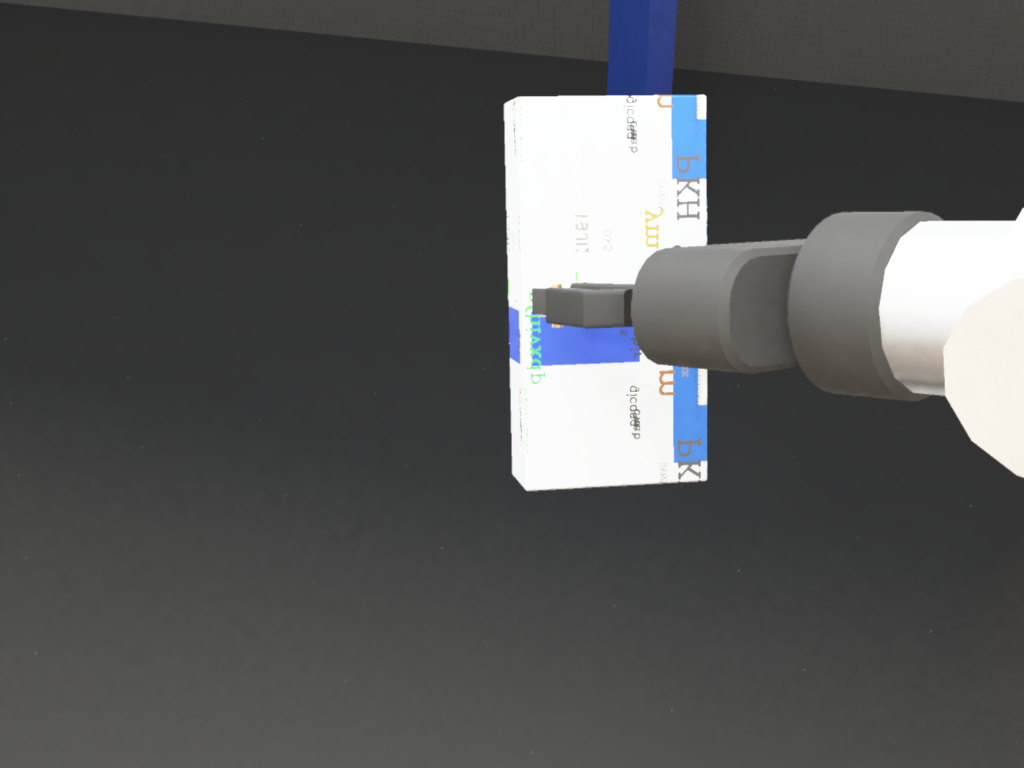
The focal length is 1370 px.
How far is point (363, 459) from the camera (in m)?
2.088
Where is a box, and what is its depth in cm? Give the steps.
Position in the image: (600, 228)
Edges: (604, 96), (610, 485)
Apparent span = √((610 − 604)² + (485 − 96)²) = 389 px
True span ≈ 18.1 cm
Distance = focal length × true span ÷ apparent span = 1370 × 18.1 ÷ 389 = 63.7 cm
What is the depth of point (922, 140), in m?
2.843
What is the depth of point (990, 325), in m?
0.452
